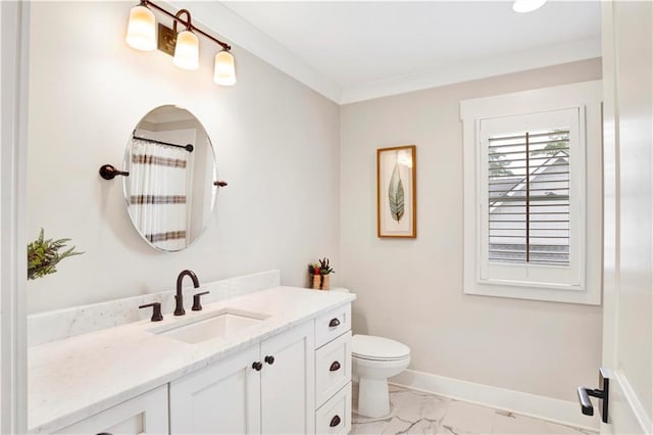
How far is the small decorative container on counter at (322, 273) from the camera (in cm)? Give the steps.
Edges: (324, 257), (324, 290)
Real size ≈ 25.3 cm
Size in pixels = 290 − 257 = 33 px
Focal length ≈ 360 px
Distance = focal length × real size / size in pixels = 360 × 25.3 / 33 = 276.0 cm
